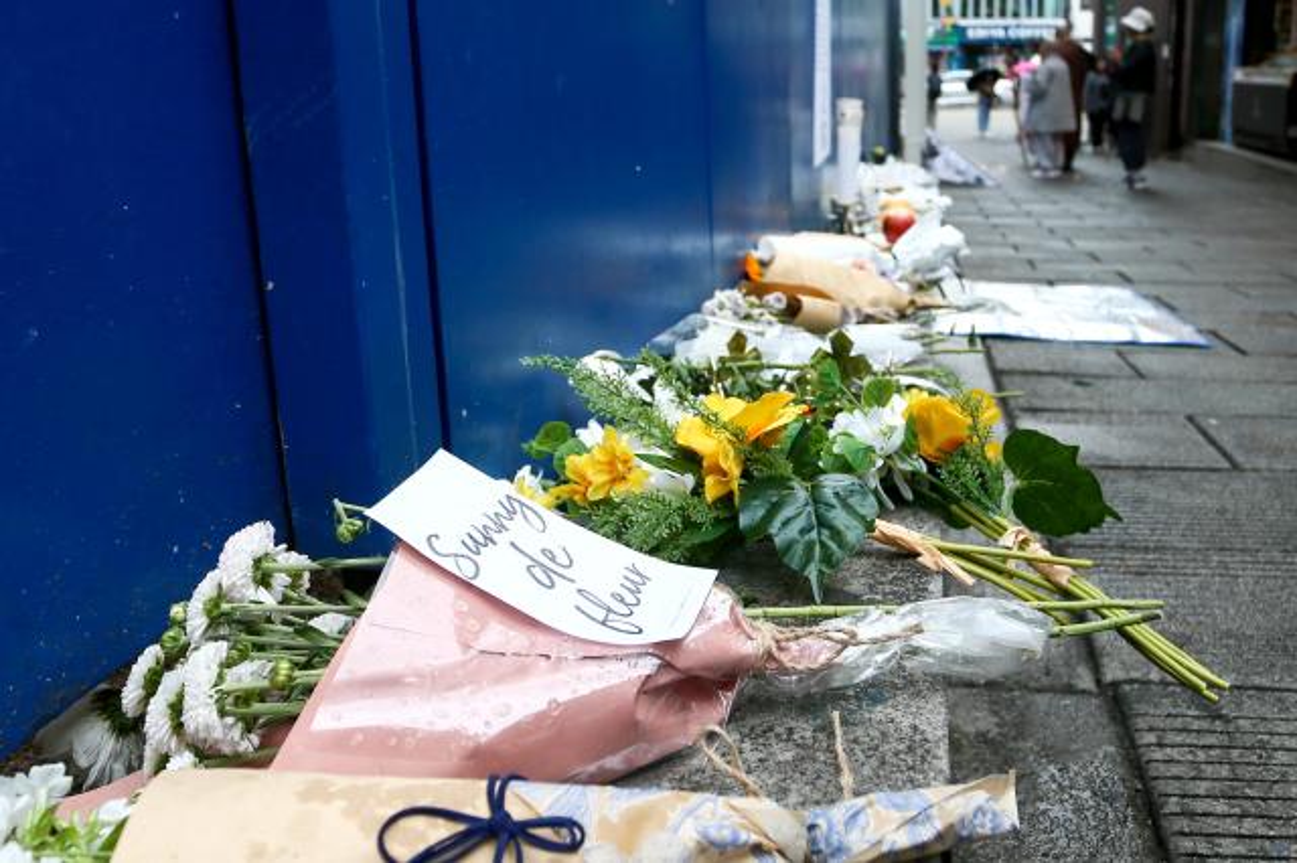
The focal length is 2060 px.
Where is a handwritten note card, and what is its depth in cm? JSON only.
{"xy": [540, 556], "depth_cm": 108.6}
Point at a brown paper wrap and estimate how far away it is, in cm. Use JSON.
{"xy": [831, 284], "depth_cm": 228.0}
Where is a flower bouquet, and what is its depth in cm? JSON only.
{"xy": [831, 479], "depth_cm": 121.2}
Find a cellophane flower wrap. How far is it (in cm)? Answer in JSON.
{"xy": [552, 685], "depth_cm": 99.4}
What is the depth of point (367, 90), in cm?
115.9
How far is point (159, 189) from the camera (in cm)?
108.0
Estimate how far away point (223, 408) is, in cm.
114.0
